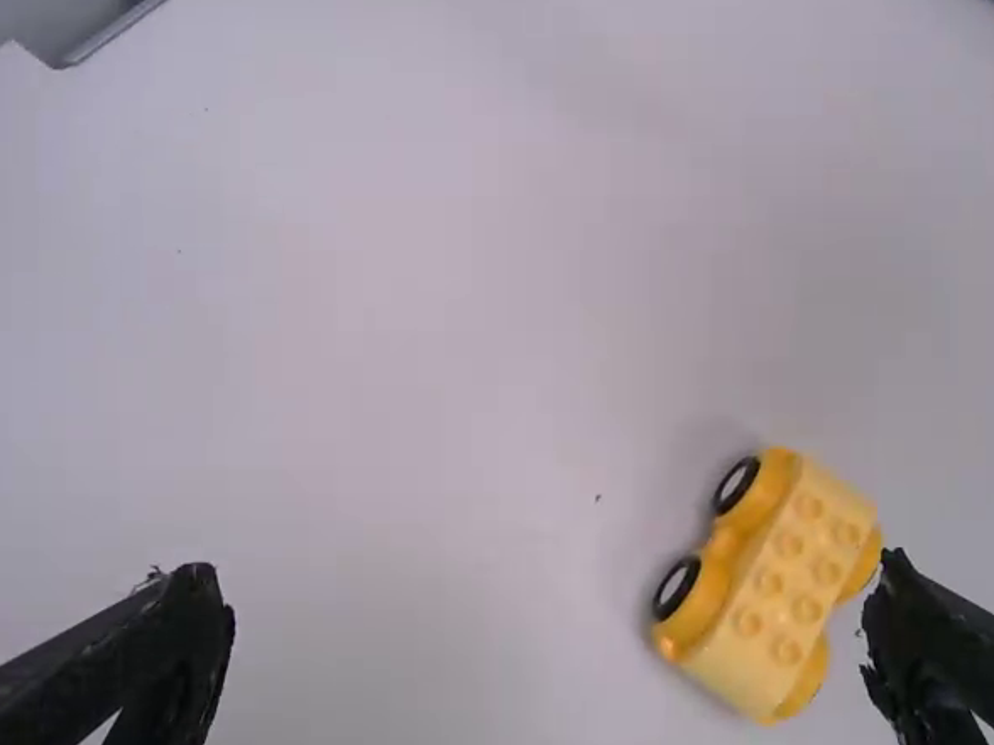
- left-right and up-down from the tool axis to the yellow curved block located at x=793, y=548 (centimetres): 9.0 right, 9.0 down
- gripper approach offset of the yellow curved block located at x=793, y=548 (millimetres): 112
